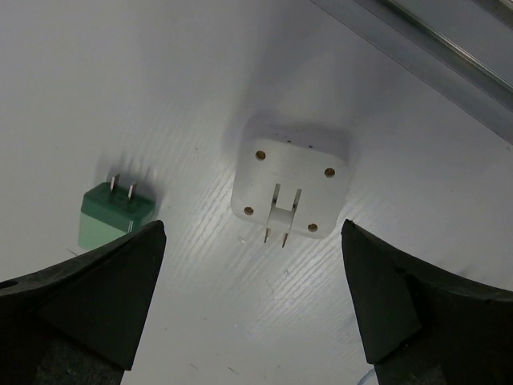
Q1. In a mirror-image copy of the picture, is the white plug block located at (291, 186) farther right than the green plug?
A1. no

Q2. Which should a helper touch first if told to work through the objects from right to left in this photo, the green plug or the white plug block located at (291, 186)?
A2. the white plug block

